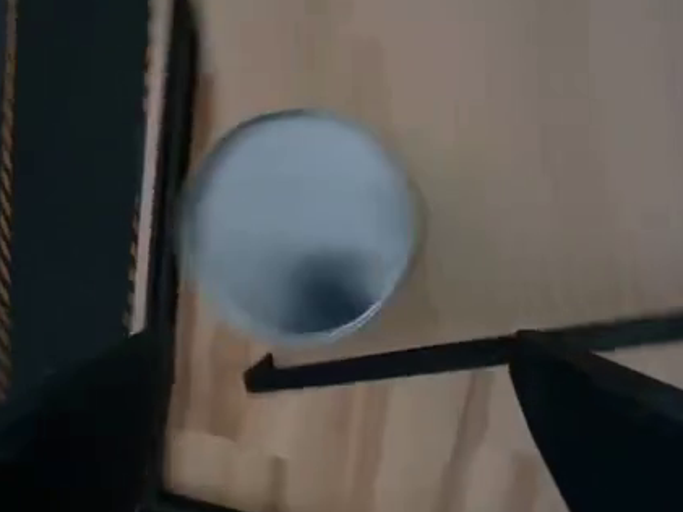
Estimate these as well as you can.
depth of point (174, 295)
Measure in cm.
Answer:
I'd say 41.6 cm.
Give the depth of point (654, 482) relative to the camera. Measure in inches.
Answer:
It's 2.9 in away.
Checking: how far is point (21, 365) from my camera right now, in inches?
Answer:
About 17.6 in.
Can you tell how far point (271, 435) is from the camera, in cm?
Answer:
41.5 cm or so.
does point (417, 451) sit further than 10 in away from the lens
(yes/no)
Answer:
yes
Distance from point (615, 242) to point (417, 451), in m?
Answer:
It comes to 0.235 m.
